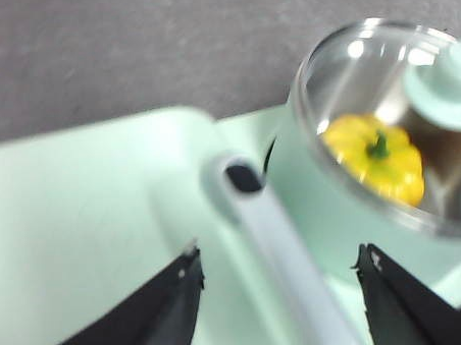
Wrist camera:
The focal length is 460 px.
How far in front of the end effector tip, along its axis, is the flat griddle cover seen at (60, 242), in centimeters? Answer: Approx. 9 cm.
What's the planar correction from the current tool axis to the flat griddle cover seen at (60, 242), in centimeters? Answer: You'd move 11 cm left and 5 cm down.
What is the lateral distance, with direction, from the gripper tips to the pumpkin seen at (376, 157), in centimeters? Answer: About 6 cm right.
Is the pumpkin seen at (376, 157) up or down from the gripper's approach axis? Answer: It's down in the gripper's frame.
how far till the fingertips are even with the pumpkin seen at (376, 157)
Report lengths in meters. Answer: 0.17 m ahead.
